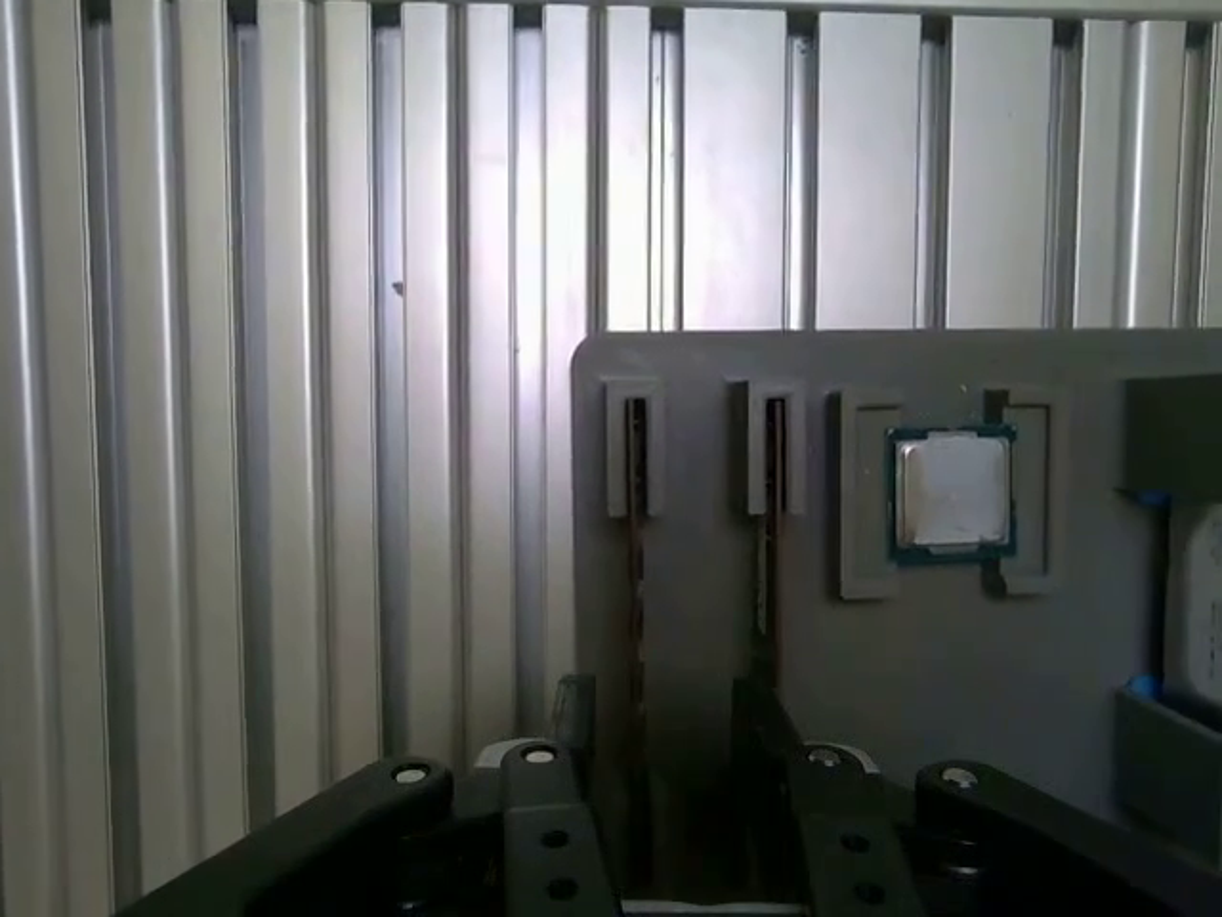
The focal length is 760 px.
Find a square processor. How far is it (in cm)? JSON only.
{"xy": [951, 501], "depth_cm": 20.5}
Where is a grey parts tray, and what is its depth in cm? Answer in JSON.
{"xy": [995, 660], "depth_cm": 22.0}
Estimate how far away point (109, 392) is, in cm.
21.4
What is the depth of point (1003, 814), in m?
0.10
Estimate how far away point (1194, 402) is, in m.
0.19
